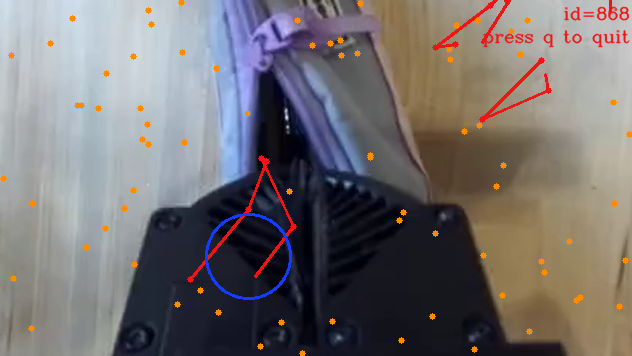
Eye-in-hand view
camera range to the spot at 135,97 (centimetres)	31.2
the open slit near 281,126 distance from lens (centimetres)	22.2
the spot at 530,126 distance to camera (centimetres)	29.5
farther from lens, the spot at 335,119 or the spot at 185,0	spot at 185,0
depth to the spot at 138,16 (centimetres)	30.7
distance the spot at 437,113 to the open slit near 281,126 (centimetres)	11.0
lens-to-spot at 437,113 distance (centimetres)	29.8
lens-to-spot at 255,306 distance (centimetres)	12.1
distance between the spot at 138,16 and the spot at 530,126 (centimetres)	22.2
